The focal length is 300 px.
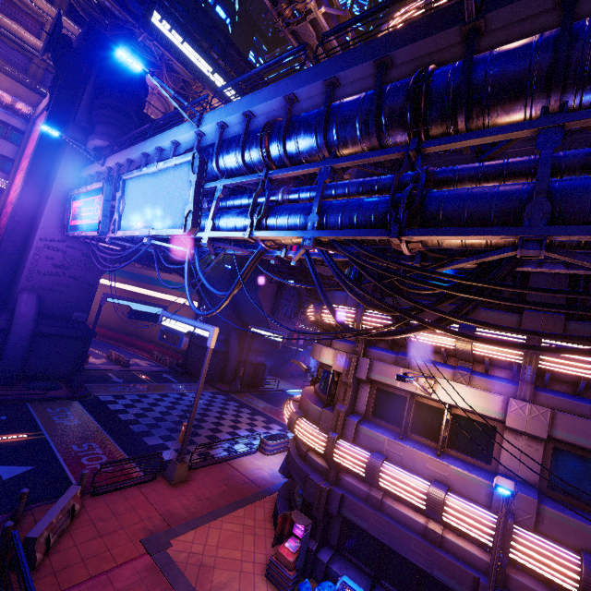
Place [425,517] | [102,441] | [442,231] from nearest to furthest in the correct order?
1. [442,231]
2. [425,517]
3. [102,441]

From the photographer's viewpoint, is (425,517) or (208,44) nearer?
(425,517)

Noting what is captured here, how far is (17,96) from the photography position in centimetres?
2898

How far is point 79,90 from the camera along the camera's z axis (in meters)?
23.9

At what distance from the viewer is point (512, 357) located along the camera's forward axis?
802 cm

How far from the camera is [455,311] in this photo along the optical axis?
6.59 meters

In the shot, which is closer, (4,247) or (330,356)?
(330,356)

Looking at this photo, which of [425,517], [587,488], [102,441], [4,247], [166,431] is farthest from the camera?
[4,247]

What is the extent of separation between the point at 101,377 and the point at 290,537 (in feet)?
76.9

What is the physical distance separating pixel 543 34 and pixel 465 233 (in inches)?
153

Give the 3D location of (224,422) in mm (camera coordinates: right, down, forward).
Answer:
(-5435, 9769, 22734)

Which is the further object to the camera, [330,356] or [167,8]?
[167,8]

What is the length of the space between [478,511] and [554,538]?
5.19 feet

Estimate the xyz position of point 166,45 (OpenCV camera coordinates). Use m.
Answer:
(-17.02, -32.99, 39.03)

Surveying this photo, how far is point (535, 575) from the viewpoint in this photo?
746 centimetres

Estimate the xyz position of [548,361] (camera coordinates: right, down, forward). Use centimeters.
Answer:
(645, 168, 752)

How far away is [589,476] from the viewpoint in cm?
747

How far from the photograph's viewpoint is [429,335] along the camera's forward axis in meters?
9.27

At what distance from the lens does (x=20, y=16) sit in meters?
33.4

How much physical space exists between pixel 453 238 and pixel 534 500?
694cm

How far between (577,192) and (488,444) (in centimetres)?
724

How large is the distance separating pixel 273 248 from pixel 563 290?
8.04m

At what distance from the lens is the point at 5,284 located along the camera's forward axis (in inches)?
863
